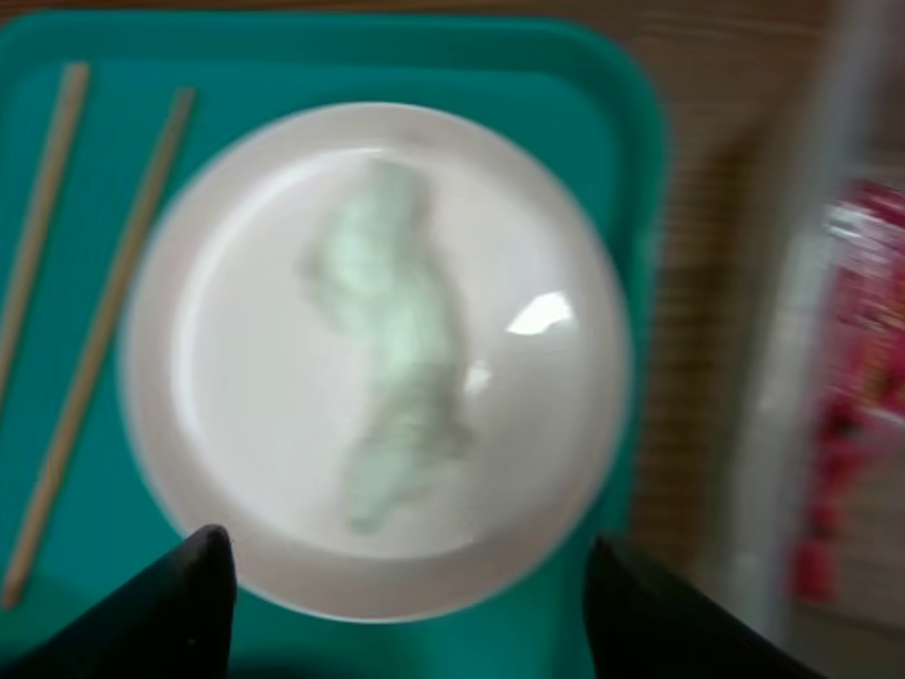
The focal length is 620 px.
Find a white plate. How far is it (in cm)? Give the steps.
Location: (245, 376)
Edge pixels: (375, 103), (375, 619)
Span in the image = 619 - 103 = 516 px
True span ≈ 18.4 cm
Distance = focal length * true span / span in the image = 620 * 18.4 / 516 = 22.1 cm
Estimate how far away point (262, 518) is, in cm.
24.1
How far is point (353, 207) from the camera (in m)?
0.229
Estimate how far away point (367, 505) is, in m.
0.232
